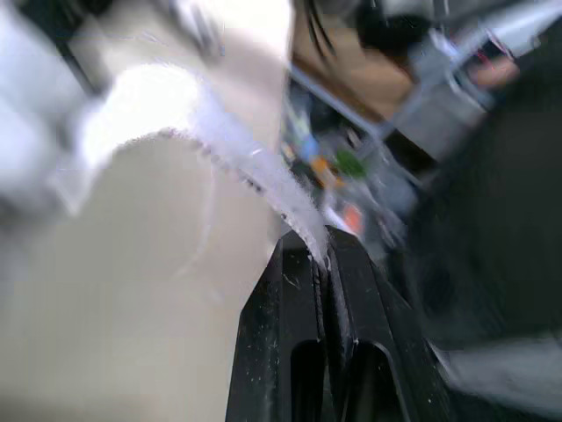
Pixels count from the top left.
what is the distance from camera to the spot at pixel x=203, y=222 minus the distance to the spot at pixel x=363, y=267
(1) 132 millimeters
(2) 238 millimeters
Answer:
(1) 132 millimeters
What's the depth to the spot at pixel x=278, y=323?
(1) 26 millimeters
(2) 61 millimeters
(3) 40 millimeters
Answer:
(2) 61 millimeters
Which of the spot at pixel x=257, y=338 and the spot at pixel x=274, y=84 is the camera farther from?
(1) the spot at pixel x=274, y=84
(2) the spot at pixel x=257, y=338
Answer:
(1) the spot at pixel x=274, y=84
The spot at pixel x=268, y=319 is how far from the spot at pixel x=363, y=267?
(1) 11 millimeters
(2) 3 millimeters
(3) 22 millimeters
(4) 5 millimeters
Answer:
(3) 22 millimeters
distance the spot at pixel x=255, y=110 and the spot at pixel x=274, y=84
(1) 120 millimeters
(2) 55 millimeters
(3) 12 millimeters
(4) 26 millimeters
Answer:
(2) 55 millimeters
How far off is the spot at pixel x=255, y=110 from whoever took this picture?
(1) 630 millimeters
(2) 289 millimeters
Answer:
(2) 289 millimeters
